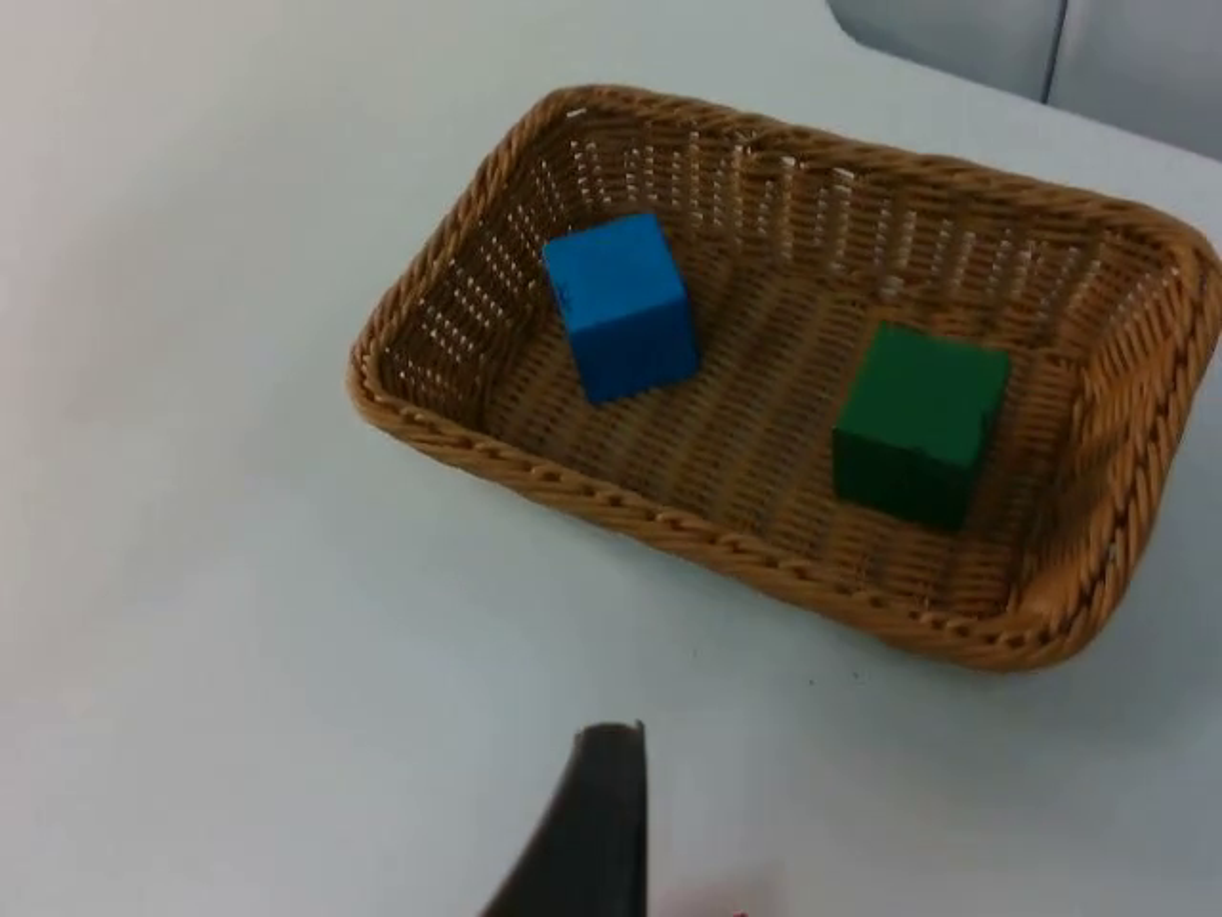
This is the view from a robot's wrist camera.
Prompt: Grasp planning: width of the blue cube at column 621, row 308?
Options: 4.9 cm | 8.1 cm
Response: 4.9 cm

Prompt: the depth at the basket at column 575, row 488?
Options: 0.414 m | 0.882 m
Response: 0.414 m

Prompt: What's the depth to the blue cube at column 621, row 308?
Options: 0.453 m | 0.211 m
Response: 0.453 m

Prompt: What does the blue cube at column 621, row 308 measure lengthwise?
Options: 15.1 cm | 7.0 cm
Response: 7.0 cm

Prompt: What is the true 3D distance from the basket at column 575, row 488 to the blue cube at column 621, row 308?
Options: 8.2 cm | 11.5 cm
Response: 8.2 cm

